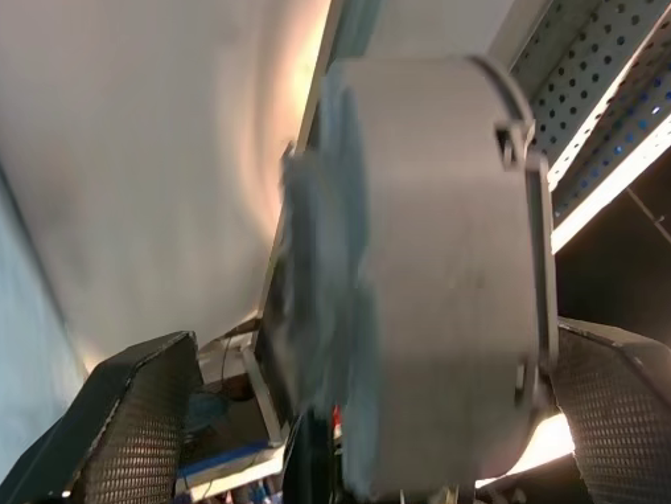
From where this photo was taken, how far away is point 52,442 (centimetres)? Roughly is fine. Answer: Around 7 centimetres.
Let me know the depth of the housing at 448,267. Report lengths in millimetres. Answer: Close to 81 millimetres.
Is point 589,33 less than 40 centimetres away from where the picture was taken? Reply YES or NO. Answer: NO
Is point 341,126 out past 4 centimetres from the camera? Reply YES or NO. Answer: YES
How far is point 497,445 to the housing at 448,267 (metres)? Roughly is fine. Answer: Close to 0.04 metres.
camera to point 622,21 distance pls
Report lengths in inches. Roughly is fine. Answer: Roughly 22 inches from the viewpoint.
